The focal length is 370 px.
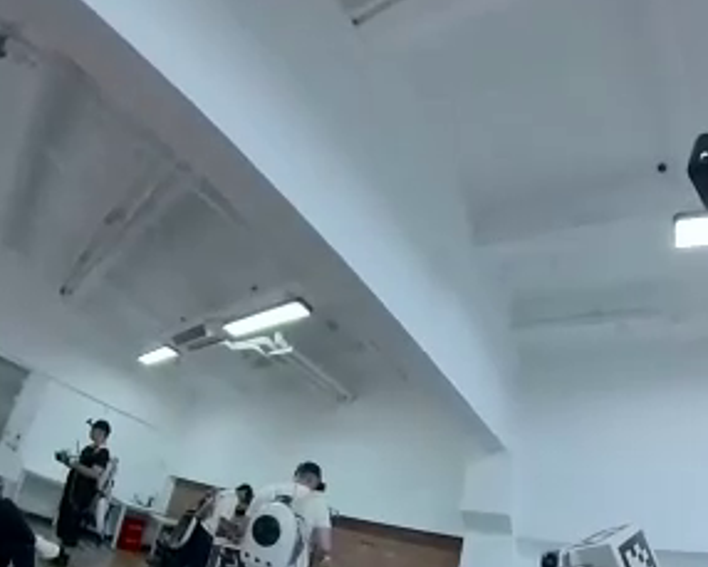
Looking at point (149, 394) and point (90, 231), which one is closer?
point (90, 231)

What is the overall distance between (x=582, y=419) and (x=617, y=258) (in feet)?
4.239

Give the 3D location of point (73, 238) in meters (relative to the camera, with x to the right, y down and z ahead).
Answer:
(-3.417, -0.728, 4.212)

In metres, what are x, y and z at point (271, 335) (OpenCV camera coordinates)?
(-0.824, 0.494, 3.676)

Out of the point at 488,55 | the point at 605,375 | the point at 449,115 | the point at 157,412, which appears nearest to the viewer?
the point at 488,55

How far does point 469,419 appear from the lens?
2.307m

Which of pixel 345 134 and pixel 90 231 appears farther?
pixel 90 231

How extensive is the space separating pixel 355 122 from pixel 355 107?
9.7cm

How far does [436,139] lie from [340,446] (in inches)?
124.54

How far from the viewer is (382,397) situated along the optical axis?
12.984 ft

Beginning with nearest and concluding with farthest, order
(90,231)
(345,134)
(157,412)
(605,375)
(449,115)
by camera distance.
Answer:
(345,134)
(449,115)
(605,375)
(90,231)
(157,412)

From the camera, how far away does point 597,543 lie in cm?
21.8

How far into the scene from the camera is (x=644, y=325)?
2.611 m

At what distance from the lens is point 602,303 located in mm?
2728

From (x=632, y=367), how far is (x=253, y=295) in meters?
3.754

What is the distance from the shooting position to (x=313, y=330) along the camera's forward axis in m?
4.099

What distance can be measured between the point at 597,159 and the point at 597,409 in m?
1.879

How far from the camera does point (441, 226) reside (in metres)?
2.292

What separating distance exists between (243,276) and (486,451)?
114.92 inches

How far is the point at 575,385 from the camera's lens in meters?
2.769

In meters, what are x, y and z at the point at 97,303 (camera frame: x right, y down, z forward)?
(-3.939, 0.107, 5.316)

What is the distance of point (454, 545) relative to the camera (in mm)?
2530

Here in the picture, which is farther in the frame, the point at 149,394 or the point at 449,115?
the point at 149,394
